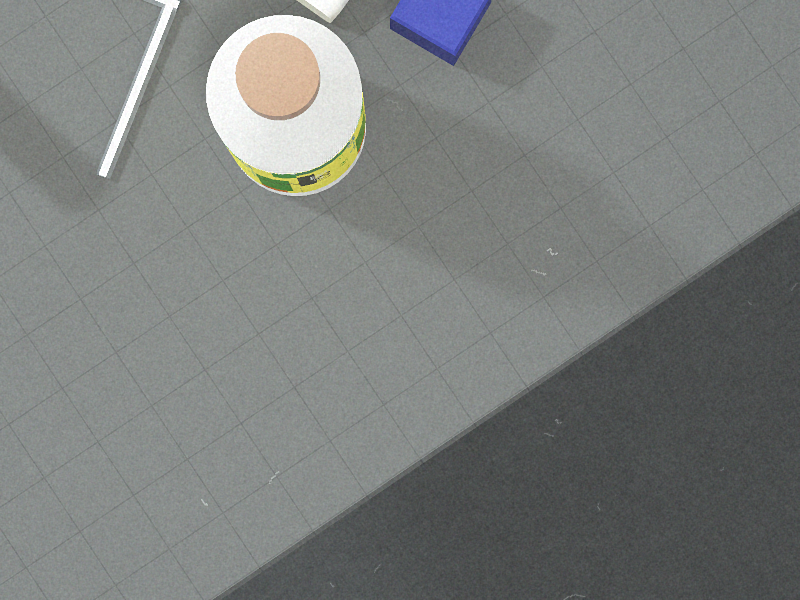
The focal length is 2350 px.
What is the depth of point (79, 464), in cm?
98.6
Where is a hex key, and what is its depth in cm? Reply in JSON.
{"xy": [138, 85], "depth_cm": 98.8}
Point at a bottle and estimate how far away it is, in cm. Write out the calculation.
Location: (288, 104)
Edge pixels: (225, 145), (355, 63)
Apparent size = √((355 − 225)² + (145 − 63)²) = 154 px
Real size ≈ 5.8 cm
Depth = focal length × real size ÷ apparent size = 2350 × 5.8 ÷ 154 = 88.5 cm
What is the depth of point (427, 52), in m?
0.994
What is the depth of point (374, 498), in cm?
170.7
